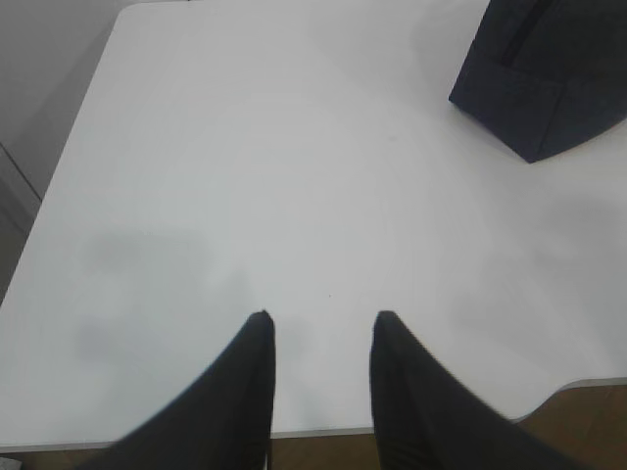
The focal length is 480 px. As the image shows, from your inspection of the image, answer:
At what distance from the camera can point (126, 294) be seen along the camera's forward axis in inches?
16.09

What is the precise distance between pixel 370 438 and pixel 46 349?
25.8cm

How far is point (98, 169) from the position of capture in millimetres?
502

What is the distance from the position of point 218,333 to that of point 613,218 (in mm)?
360

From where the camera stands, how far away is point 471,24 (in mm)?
638

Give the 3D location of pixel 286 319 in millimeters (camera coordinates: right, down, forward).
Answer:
(-22, 81, 388)

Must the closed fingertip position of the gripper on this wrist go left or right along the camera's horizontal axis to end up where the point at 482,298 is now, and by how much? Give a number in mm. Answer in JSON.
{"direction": "right", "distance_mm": 134}

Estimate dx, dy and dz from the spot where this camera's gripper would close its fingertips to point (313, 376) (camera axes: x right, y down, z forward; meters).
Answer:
(-0.002, 0.082, 0.239)

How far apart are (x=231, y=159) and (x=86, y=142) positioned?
0.539ft

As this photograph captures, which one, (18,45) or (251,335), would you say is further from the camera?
(18,45)

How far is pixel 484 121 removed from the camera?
1.656ft

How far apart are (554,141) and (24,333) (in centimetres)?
49.6

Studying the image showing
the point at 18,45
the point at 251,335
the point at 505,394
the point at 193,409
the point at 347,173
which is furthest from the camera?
the point at 18,45

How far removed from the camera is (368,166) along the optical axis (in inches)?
19.23

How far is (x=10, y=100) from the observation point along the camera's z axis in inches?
34.66

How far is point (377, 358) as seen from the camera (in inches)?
4.20

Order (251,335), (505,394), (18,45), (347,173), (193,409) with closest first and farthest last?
(193,409) → (251,335) → (505,394) → (347,173) → (18,45)

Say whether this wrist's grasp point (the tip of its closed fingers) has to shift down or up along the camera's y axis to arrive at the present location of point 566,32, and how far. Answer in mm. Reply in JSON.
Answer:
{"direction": "up", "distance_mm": 186}

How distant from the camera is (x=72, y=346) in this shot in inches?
15.04

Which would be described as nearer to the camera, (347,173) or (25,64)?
(347,173)

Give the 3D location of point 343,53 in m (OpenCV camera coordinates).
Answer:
(0.038, -0.210, 0.611)

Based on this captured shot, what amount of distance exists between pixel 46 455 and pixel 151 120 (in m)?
0.346

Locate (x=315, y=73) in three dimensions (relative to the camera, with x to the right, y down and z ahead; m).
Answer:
(0.003, -0.177, 0.588)

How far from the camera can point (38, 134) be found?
94.9cm

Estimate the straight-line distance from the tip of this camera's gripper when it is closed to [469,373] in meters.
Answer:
0.272

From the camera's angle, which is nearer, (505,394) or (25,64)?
(505,394)

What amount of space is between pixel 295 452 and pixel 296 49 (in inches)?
18.61
